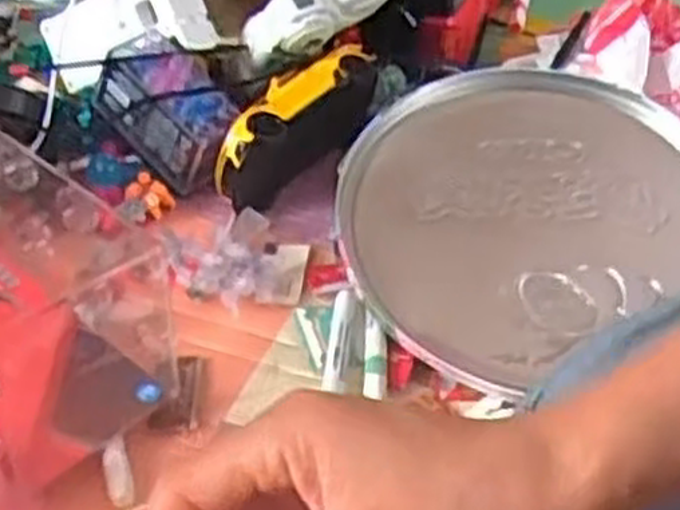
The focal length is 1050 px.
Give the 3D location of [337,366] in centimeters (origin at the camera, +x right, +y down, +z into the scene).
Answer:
(-0.1, 6.0, 56.4)

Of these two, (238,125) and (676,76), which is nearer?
(238,125)

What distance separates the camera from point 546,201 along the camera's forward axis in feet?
2.107

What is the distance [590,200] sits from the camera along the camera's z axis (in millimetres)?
642

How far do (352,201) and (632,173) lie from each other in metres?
0.180

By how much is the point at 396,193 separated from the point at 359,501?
1.234ft

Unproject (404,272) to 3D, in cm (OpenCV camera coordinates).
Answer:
(3.7, 1.0, 59.0)

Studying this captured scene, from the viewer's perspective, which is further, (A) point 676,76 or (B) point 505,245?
(A) point 676,76

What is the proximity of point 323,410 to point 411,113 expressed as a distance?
413 mm

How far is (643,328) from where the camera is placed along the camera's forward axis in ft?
1.448

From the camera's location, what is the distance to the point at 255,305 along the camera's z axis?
24.27 inches

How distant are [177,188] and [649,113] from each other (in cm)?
31.0

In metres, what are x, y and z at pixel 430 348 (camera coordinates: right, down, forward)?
(0.049, 0.051, 0.561)

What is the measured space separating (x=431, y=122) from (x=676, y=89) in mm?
203

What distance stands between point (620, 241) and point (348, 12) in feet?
0.790

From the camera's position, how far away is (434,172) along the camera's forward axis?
64.2cm

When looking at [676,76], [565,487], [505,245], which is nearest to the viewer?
[565,487]

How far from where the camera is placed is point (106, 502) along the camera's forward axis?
0.497 m

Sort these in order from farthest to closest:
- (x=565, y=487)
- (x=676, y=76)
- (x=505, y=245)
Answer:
(x=676, y=76) > (x=505, y=245) > (x=565, y=487)

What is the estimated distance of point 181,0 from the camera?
0.713m

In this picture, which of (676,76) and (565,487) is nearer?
(565,487)

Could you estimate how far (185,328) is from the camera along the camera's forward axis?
0.600 m

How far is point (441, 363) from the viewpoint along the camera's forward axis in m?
0.560
